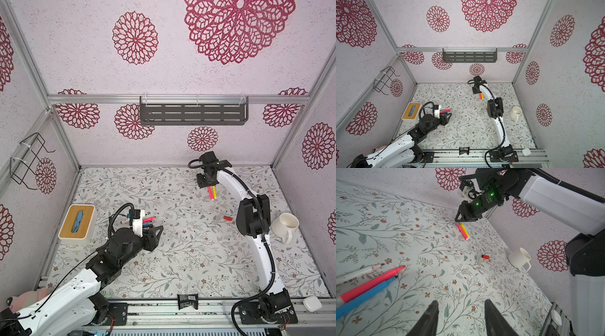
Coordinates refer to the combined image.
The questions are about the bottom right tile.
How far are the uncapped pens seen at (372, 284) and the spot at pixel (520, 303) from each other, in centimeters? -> 51.8
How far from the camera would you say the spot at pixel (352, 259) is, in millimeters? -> 220
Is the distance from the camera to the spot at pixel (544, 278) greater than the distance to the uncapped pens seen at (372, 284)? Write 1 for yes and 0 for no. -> 1
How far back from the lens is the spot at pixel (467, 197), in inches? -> 15.3
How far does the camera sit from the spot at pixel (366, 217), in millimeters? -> 297
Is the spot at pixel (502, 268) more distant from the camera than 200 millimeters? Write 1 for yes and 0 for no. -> 1
